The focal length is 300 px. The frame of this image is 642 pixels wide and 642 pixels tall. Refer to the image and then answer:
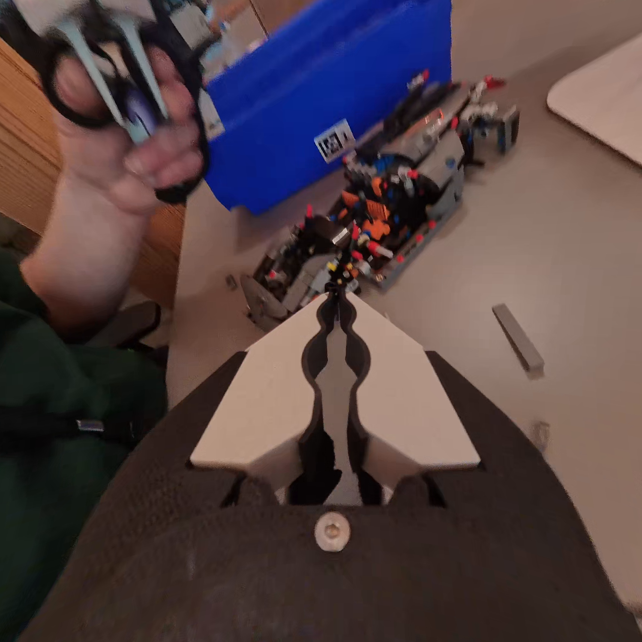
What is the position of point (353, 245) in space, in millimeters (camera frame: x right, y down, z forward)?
(26, -60, 238)

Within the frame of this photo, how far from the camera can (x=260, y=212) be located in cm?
40.1

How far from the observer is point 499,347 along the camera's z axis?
0.606ft

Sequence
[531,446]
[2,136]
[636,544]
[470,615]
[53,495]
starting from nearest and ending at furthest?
[470,615], [531,446], [636,544], [53,495], [2,136]

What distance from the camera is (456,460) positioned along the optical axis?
0.063 meters

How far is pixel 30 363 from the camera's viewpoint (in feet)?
0.836

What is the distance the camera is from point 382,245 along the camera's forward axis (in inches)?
10.20

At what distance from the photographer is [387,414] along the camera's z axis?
0.073 meters

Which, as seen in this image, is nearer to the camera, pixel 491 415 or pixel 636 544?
pixel 491 415

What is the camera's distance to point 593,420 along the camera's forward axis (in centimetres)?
14.6

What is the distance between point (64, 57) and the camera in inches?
7.14

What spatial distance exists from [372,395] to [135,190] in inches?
11.47

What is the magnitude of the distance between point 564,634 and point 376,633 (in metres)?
0.025

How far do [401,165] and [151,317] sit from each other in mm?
486

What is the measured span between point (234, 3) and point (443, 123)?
1.685 meters

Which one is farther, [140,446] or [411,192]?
[411,192]

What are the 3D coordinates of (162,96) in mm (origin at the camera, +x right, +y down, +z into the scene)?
(-103, -147, 204)

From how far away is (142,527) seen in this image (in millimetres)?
55

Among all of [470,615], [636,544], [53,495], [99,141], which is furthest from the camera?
[99,141]

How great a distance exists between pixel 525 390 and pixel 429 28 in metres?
0.316

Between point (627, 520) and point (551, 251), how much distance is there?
6.05 inches

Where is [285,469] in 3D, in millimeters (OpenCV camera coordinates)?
(-8, 34, 70)
